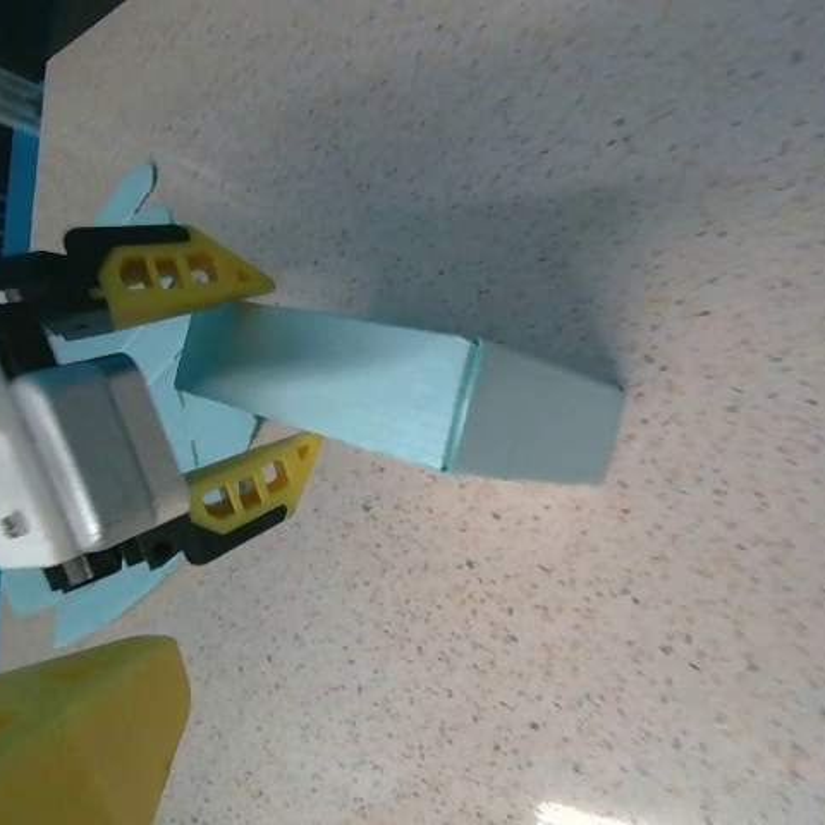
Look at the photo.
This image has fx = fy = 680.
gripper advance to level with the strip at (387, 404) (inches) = 4.6
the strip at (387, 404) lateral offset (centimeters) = 3.9 left
